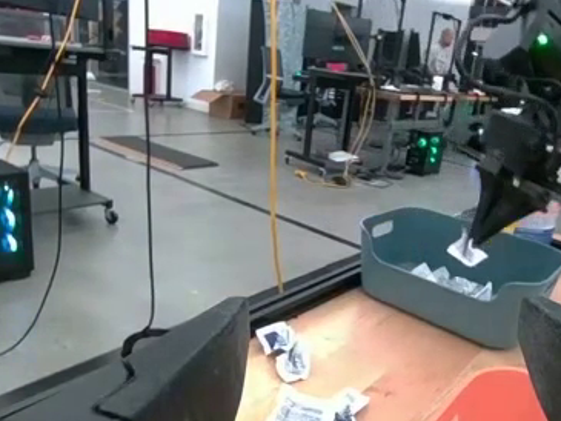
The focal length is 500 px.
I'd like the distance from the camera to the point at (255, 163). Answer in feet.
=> 14.4 feet.
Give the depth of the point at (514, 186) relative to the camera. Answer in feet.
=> 1.5 feet.
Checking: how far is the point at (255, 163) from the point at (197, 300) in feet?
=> 7.9 feet.
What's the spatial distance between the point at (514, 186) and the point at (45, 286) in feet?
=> 7.1 feet.
